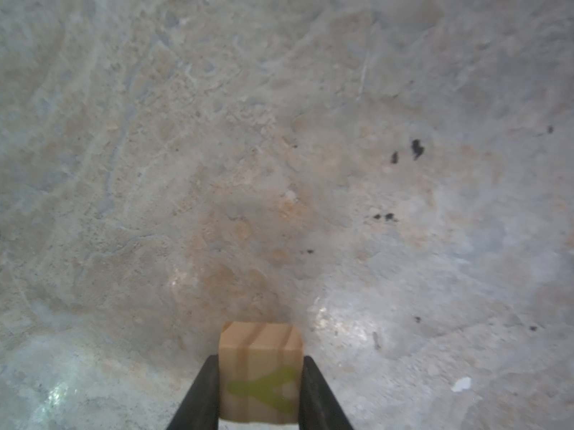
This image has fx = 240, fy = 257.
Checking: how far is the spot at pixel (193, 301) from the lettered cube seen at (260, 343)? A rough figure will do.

They're about 4 cm apart.

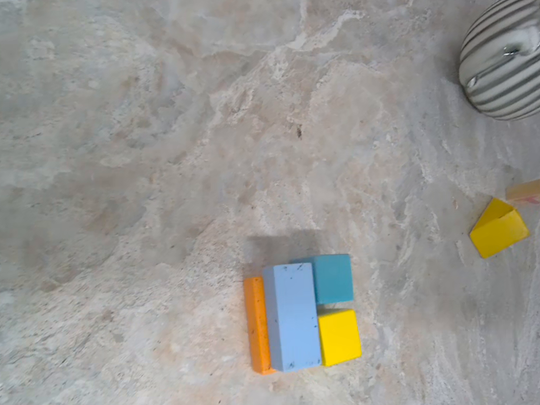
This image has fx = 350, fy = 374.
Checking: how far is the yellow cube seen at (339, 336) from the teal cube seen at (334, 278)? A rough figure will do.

They're about 4 cm apart.

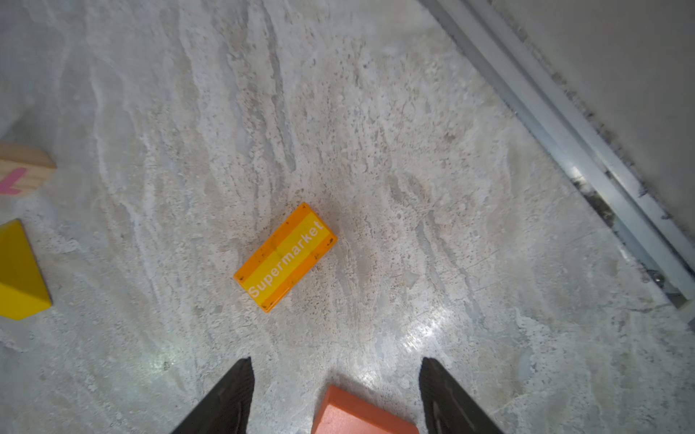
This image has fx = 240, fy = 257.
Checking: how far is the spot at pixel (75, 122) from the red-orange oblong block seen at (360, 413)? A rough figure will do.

They're about 25 cm apart.

